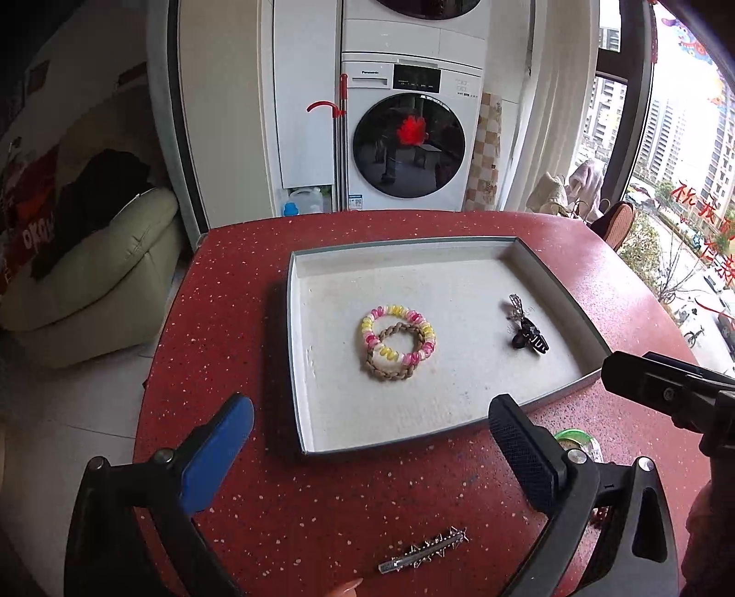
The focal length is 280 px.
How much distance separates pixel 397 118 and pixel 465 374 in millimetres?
1109

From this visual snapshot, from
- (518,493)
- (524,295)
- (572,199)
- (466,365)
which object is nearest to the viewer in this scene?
(518,493)

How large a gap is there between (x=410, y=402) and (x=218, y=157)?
0.91 meters

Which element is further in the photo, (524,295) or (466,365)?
(524,295)

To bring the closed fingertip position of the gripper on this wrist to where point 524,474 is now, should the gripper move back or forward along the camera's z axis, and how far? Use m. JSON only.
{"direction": "back", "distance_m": 0.059}

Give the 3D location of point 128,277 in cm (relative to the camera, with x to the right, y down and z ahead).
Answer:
(-68.6, -10.4, 58.3)

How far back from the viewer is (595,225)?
0.68 meters

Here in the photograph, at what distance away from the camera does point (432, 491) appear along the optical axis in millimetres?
166

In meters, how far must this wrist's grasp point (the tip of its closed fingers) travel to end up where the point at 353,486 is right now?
0.09

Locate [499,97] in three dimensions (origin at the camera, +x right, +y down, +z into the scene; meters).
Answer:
(0.606, -1.018, 0.938)

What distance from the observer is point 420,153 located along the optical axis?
1076mm

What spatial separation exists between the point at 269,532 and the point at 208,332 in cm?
20.1

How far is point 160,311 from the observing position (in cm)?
73.2

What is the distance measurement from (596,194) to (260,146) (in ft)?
3.68

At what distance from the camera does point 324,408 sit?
0.683ft

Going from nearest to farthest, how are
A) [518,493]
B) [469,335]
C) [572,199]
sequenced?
[518,493], [469,335], [572,199]

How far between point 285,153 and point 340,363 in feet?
3.65

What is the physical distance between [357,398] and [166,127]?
995 mm

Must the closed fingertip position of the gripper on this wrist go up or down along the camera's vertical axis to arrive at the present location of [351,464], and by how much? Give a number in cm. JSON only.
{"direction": "down", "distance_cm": 7.1}

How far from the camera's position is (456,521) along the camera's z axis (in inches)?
5.88

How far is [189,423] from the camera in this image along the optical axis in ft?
0.63

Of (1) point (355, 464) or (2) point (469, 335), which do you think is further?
(2) point (469, 335)

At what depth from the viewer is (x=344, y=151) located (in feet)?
2.93

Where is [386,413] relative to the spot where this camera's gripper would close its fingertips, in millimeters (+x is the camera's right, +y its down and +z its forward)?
(12, 41, 76)

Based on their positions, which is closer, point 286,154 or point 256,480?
point 256,480

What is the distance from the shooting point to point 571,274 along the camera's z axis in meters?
0.35

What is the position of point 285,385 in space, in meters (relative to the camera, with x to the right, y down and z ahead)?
(-0.071, 0.059, 0.224)
